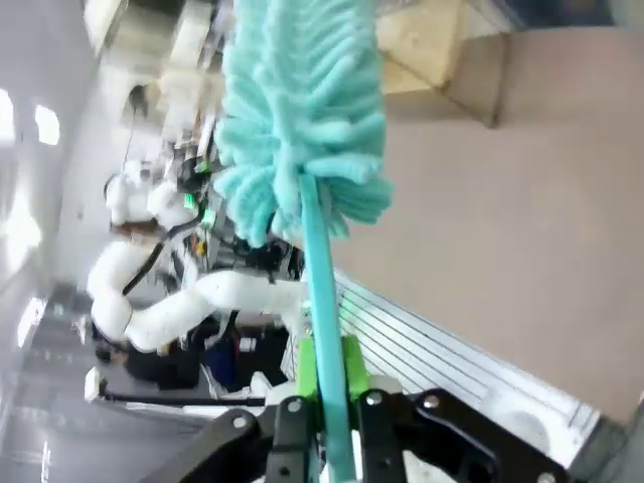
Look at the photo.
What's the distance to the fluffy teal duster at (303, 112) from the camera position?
15.3 cm
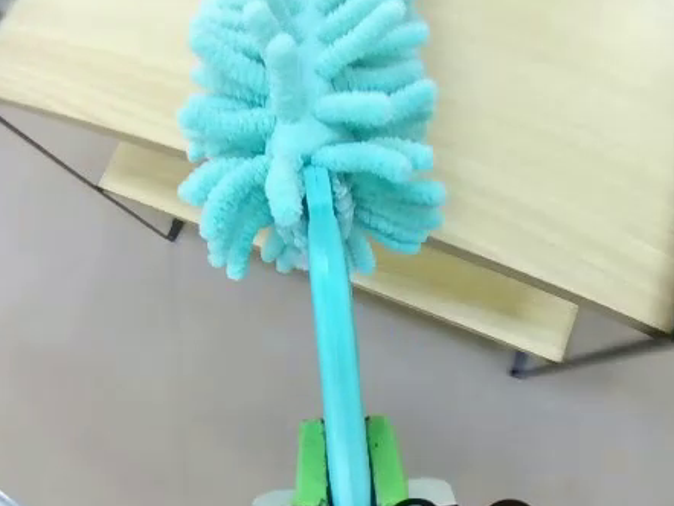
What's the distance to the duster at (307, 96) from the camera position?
15.5 cm
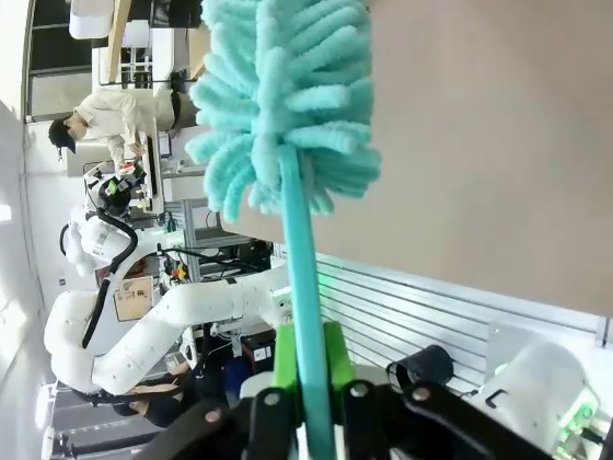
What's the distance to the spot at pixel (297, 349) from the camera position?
12.3 cm
